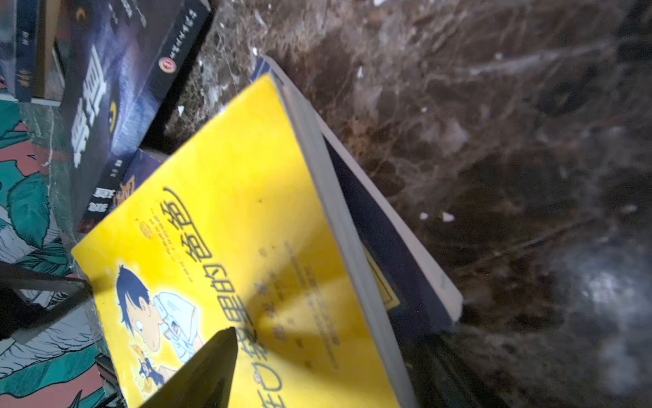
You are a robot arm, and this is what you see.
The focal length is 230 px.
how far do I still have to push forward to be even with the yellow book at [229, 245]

1.2 centimeters

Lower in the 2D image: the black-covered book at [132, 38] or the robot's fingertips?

The robot's fingertips

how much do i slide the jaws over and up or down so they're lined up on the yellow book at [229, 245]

Left 3.5 centimeters and up 3.7 centimeters

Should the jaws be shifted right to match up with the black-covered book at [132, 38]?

No

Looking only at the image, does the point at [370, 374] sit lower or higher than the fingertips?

Lower

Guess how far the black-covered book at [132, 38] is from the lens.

15.1 centimeters

